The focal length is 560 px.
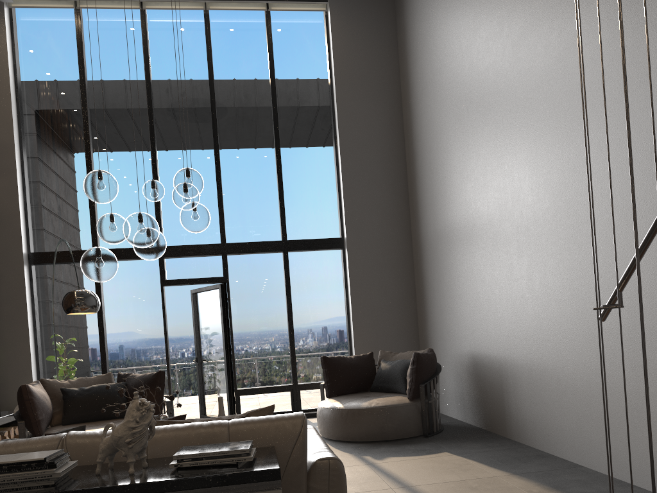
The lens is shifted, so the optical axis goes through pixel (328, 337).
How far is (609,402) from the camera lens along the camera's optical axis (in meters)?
3.90

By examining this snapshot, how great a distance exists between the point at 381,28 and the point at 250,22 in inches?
73.6

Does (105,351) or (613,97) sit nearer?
(613,97)

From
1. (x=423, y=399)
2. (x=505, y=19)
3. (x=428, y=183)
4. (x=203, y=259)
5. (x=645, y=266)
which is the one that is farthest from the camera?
(x=203, y=259)

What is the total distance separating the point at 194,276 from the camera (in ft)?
25.9

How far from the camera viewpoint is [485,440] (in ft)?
17.9

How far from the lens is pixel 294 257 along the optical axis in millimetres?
8090

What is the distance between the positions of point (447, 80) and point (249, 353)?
4310 millimetres

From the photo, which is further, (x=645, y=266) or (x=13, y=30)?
(x=13, y=30)

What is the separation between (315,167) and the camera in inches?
320

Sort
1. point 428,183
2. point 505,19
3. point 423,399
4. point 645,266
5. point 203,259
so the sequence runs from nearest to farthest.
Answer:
point 645,266 → point 505,19 → point 423,399 → point 428,183 → point 203,259

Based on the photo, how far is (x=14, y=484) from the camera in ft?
6.13

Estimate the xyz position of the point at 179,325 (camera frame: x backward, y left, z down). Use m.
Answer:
(-24.93, 6.62, -0.57)

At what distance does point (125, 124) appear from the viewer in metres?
7.76

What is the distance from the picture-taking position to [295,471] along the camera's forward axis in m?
2.31

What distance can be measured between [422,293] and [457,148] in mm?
2159

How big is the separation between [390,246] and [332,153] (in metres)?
1.62

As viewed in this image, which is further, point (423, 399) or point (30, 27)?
point (30, 27)

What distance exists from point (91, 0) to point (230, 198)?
315cm

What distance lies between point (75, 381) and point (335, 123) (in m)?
4.96

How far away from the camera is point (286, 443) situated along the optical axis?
2314 millimetres

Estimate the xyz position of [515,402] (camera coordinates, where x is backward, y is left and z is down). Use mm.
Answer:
(-5283, -1760, 610)

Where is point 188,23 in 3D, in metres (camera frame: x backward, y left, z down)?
(-7.89, 1.96, -4.42)
